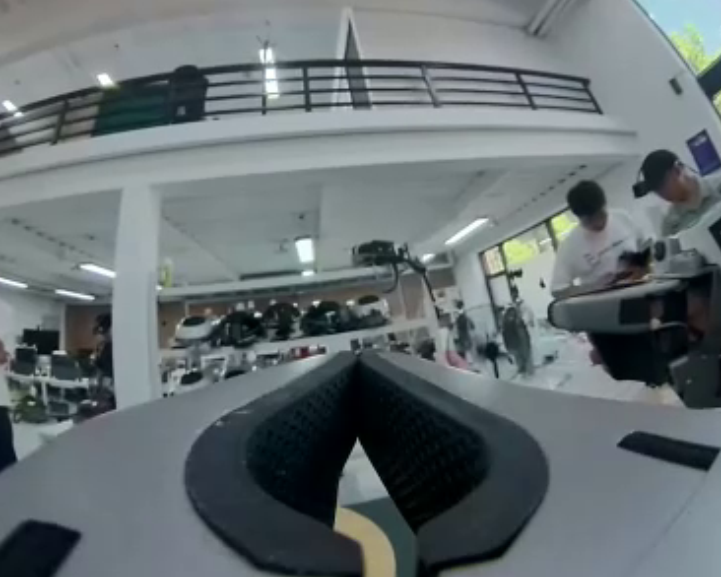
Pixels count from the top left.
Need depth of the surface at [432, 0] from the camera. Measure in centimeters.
roughly 369.9 cm
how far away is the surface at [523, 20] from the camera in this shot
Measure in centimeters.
roughly 388.4 cm
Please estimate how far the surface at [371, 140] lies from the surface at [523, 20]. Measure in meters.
roughly 4.827 m
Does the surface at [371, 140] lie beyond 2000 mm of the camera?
yes
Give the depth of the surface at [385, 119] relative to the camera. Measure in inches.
roughly 109.5 in
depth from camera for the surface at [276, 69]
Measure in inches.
roughly 138.1 in
